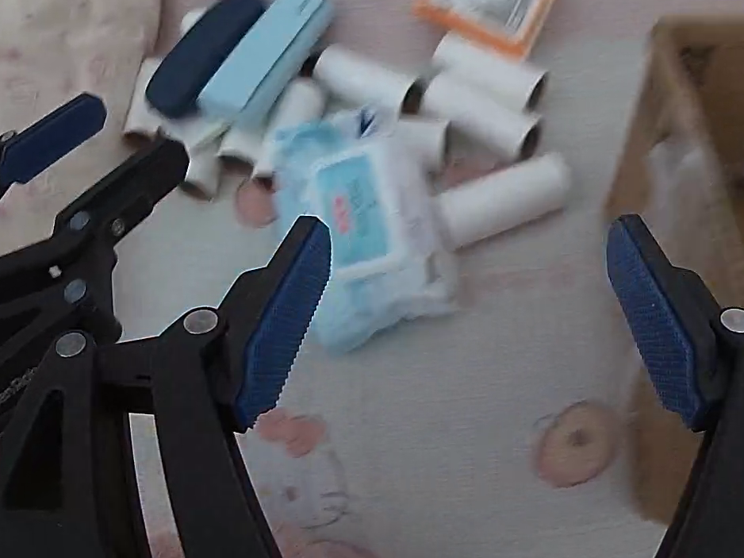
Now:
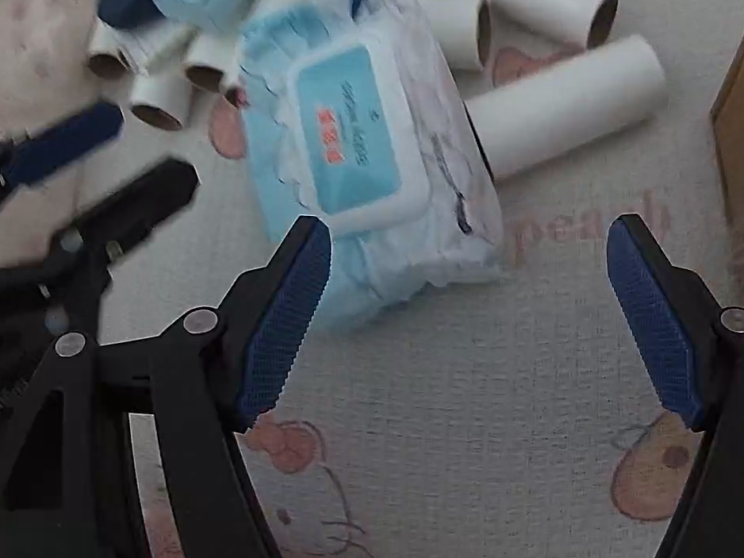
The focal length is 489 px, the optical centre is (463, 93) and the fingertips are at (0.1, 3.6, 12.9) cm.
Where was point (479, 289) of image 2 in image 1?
[441, 321]
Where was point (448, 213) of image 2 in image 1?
[421, 268]
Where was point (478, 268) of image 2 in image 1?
[442, 304]
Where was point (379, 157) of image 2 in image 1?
[376, 230]
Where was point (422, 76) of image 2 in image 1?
[407, 176]
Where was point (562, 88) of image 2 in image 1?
[501, 187]
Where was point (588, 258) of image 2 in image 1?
[515, 301]
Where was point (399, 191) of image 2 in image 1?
[388, 253]
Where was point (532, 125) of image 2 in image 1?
[479, 212]
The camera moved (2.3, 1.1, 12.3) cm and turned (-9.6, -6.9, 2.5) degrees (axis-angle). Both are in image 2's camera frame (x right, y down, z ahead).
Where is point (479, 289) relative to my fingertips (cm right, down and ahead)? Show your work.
In image 1: (441, 321)
Lens distortion: too large to triangulate
Depth ≈ 23.9 cm
Right of the camera ≈ 0.8 cm
Down from the camera ≈ 10.1 cm
From the fingertips = (right, down, depth) - fingertips = (0.8, 10.1, 23.9) - (0.1, 3.6, 12.9) = (0.7, 6.5, 11.0) cm
Would the fingertips close on that exact spot? no
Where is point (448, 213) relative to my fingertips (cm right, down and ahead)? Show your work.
In image 1: (421, 268)
Lens distortion: too large to triangulate
Depth ≈ 21.2 cm
Right of the camera = (x - centre x) · depth / focal length = (448 - 463) · 21.2 / 489 = -0.7 cm
Down from the camera = (y - centre y) · depth / focal length = (213 - 93) · 21.2 / 489 = 5.2 cm
From the fingertips = (right, down, depth) - fingertips = (-0.7, 5.2, 21.2) - (0.1, 3.6, 12.9) = (-0.8, 1.6, 8.3) cm
Would the fingertips close on that exact spot? no
